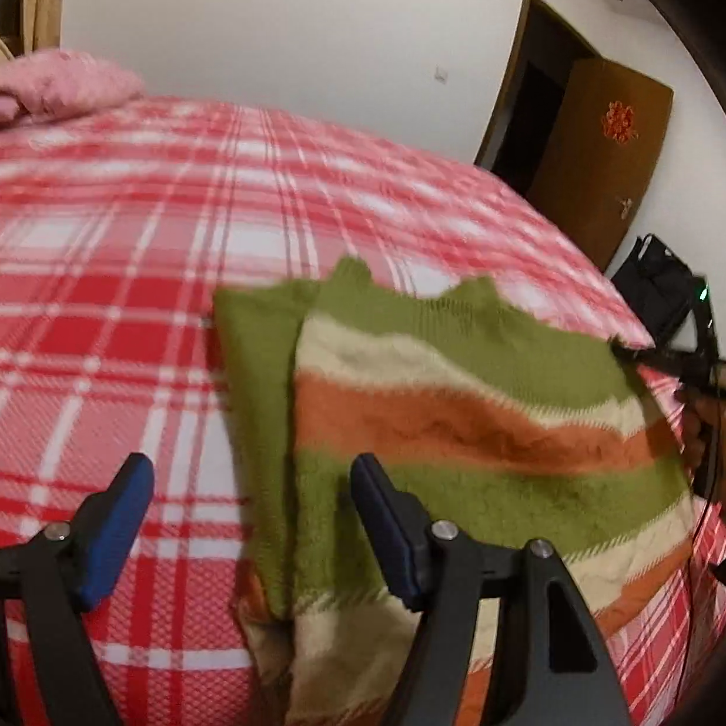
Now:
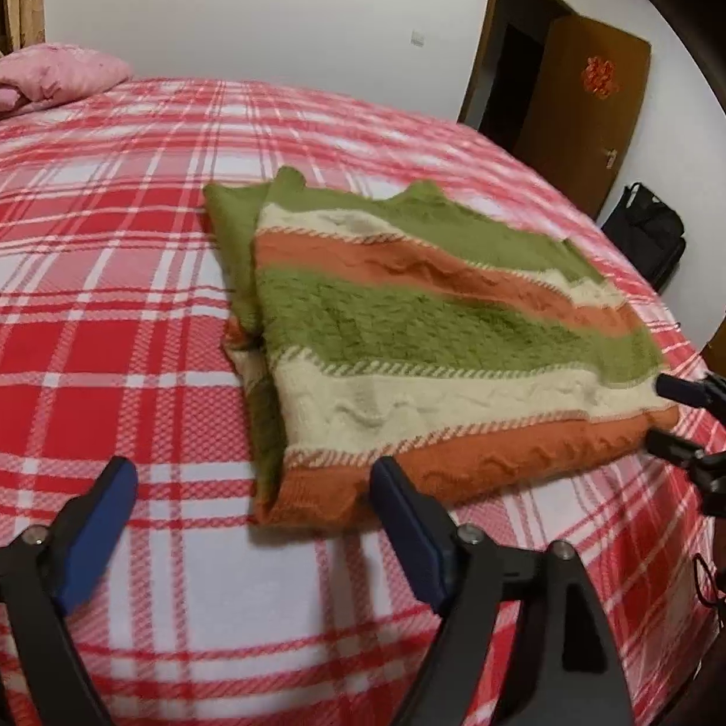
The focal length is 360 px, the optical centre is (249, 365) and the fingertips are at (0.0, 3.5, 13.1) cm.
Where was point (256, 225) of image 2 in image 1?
[293, 373]
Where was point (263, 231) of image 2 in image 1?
[303, 385]
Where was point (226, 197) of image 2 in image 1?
[245, 311]
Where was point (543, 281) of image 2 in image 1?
[606, 423]
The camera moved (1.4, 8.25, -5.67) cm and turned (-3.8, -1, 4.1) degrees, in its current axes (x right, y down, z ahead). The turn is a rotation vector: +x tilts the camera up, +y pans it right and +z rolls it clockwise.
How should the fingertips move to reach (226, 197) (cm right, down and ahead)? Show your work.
Match in image 1: (245, 311)
Lens distortion: too large to triangulate
Depth ≈ 23.2 cm
Right of the camera ≈ -1.6 cm
Down from the camera ≈ -11.8 cm
From the fingertips = (right, down, depth) - fingertips = (-1.6, -11.8, 23.2) - (0.0, 3.5, 13.1) = (-1.6, -15.3, 10.1) cm
Between the fingers? no
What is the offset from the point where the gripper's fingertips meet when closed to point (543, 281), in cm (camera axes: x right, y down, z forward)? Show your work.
Match in image 1: (606, 423)
Lens distortion: too large to triangulate
Depth ≈ 20.4 cm
Right of the camera ≈ 22.8 cm
Down from the camera ≈ -6.5 cm
From the fingertips = (right, down, depth) - fingertips = (22.8, -6.5, 20.4) - (0.0, 3.5, 13.1) = (22.8, -10.0, 7.3) cm
Between the fingers? no
